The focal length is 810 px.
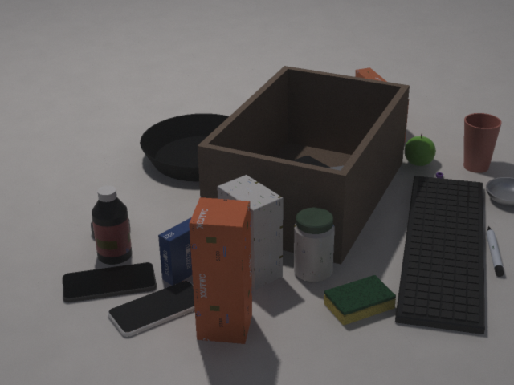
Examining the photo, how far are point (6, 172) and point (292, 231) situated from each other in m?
0.637

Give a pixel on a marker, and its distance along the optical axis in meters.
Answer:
[495,253], 1.349 meters

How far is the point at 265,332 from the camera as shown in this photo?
47.48 inches

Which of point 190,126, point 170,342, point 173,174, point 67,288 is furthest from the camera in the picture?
point 190,126

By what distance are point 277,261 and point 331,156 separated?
428 mm

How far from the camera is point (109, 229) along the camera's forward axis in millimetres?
1322

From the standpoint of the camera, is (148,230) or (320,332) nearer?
(320,332)

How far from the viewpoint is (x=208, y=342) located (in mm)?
1189

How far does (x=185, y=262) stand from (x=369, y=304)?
0.987 feet

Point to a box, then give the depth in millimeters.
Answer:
(222, 269), 1120 millimeters

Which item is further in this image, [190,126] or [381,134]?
[190,126]

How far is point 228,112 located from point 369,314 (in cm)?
76.8

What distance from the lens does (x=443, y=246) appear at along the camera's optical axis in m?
1.367

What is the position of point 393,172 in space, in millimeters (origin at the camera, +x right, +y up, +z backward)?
(268, 40, -1587)

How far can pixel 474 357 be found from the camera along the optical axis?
3.789 ft

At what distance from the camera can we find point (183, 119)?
1745 mm

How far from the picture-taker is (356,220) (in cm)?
138.4

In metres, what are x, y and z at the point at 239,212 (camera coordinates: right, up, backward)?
(-0.024, -0.028, -1.108)

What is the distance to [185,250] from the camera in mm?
1294
